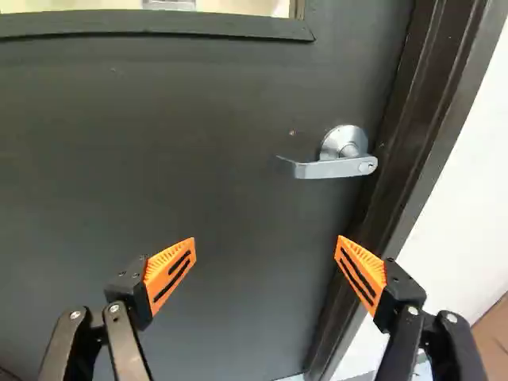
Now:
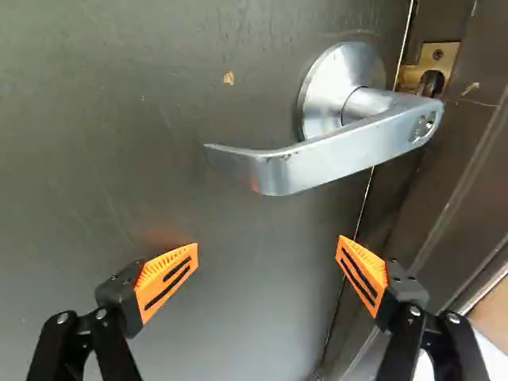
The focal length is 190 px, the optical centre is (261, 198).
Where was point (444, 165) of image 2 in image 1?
[374, 177]
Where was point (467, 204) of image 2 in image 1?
[382, 196]
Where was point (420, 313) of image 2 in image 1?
on the gripper
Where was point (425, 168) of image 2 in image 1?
[368, 178]
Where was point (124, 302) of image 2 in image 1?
on the gripper
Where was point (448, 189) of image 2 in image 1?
[375, 188]
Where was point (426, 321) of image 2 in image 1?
on the gripper
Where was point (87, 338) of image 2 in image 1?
on the gripper
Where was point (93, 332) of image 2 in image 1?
on the gripper
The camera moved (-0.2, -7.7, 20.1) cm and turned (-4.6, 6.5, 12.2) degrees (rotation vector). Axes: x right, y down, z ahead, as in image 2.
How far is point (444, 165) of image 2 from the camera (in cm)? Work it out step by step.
Same point in image 1: (374, 177)
Lens distortion: small
With the camera's turn undone = (374, 177) rotated by (4.6, -6.5, -12.2) degrees = (340, 143)
Parallax in x = 340 − 444 = -104 px
Pixels from centre = 340 − 261 = 79 px
Depth = (focal length × move right − pixels from centre × move ahead) / parallax = (190 × (-0.2) − 79 × 20.1) / (-104) = (-38 − 1587.9) / (-104) = -1625.9 / (-104) = 15.6 cm
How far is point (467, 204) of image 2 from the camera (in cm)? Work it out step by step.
Same point in image 1: (382, 196)
Lens distortion: too large to triangulate
Estimated depth ≈ 15.0 cm
